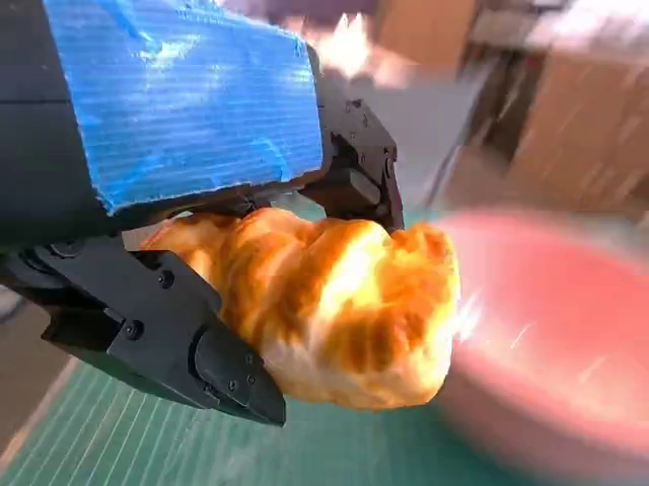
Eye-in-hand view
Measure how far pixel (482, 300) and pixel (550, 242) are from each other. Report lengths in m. 0.077
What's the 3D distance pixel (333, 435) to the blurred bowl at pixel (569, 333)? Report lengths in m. 0.194
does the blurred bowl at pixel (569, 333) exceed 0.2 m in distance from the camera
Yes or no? yes
